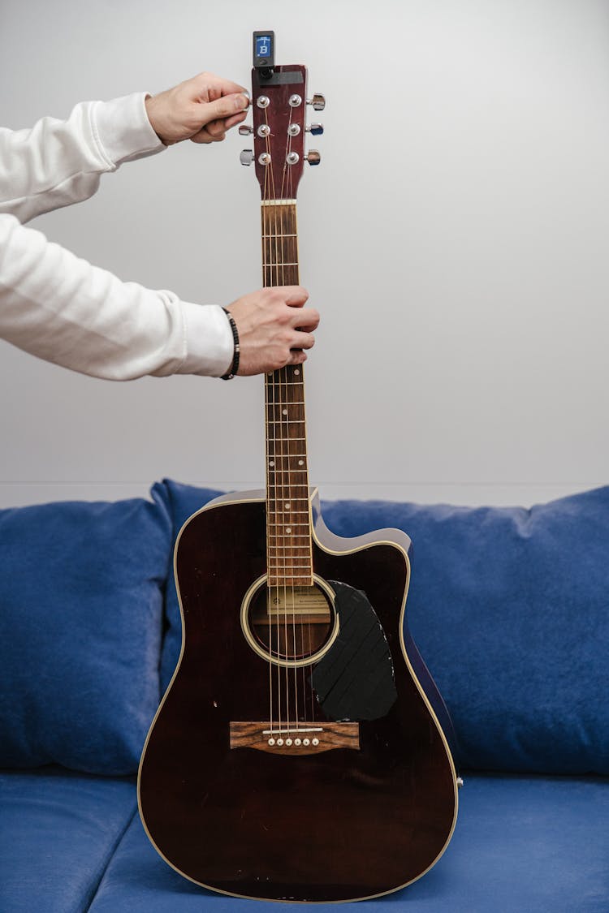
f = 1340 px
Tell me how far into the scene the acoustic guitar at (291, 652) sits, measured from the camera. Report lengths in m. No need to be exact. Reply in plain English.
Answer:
Seen from the camera, the acoustic guitar at (291, 652) lies at a depth of 1.67 metres.
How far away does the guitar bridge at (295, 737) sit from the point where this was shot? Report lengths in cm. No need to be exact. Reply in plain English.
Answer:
In this image, the depth of the guitar bridge at (295, 737) is roughly 164 centimetres.
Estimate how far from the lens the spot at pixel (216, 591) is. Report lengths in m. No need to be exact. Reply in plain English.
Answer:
Relative to the camera, the spot at pixel (216, 591) sits at a depth of 1.68 metres.
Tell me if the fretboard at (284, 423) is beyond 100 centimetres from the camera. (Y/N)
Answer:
Y
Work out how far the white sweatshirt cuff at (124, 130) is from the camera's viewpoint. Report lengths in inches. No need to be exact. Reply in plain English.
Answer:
Measured from the camera, the white sweatshirt cuff at (124, 130) is 66 inches away.
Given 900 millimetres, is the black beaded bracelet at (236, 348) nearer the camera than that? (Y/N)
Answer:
N
